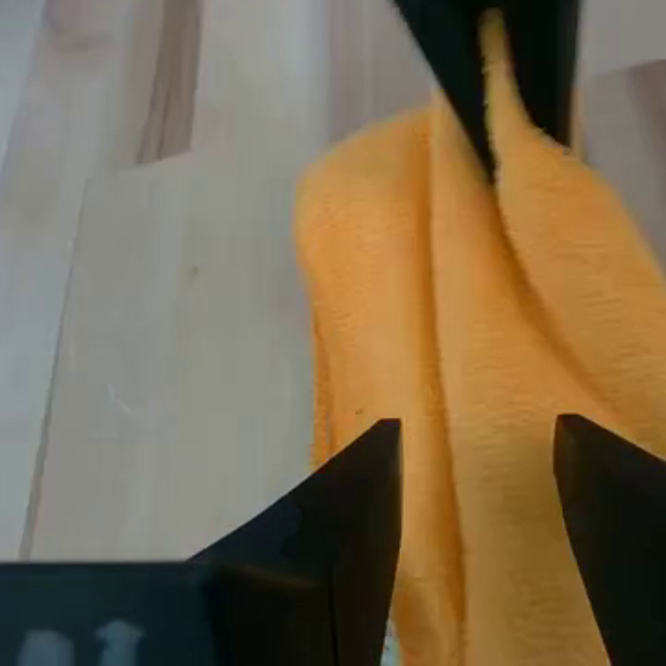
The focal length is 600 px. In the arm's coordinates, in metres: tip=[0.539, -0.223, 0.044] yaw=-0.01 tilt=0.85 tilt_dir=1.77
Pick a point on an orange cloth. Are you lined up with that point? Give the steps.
Orange cloth: pixel (498, 315)
Where the gripper would land if it went straight down: (487, 467)
Error right in the picture ≈ 0.005 m
Error up in the picture ≈ 0.032 m
Picture right, in the arm's axes = (cos(yaw), sin(yaw)) = (cos(-0.01), sin(-0.01)) = (1.000, -0.010)
Picture up, in the arm's axes = (-sin(yaw), cos(yaw)) = (0.010, 1.000)
Move = error right × picture right + error up × picture up = 0.005 × (1.000, -0.010) + 0.032 × (0.010, 1.000) = (0.005, 0.032) m
New position = tip + move = (0.539, -0.223) + (0.005, 0.032) = (0.544, -0.191) m
Length of the move = √(0.005² + 0.032²) = 0.032 m
Lined up (within 0.02 m)? 0.032 ≥ 0.02, so no
